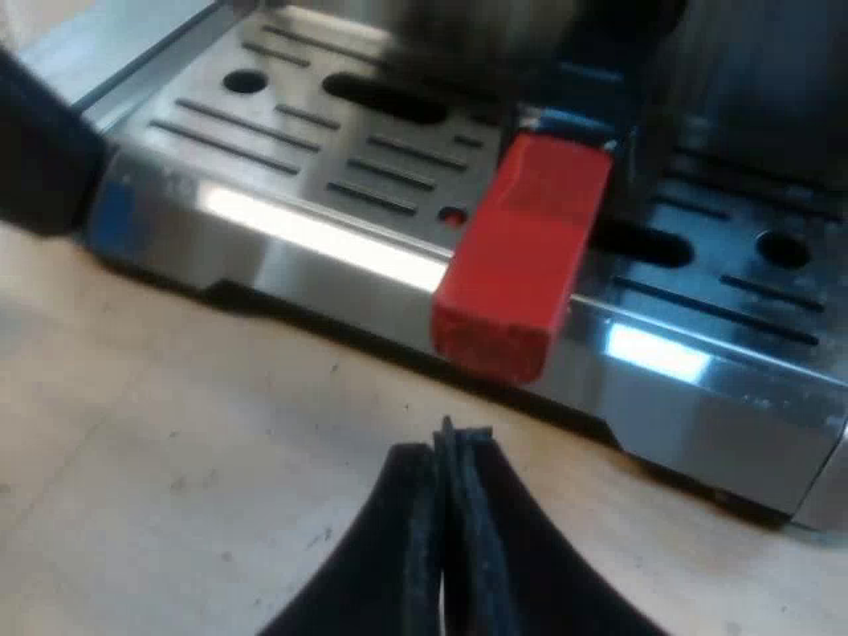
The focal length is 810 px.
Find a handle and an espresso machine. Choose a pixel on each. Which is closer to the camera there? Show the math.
Handle: pixel (517, 265), depth ≈ 13.7 cm
Espresso machine: pixel (742, 93), depth ≈ 31.2 cm
Compare the depths: 13.7 < 31.2
Closer to the camera: handle
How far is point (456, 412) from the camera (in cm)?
29.9
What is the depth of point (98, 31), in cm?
37.0
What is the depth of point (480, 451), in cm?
10.9
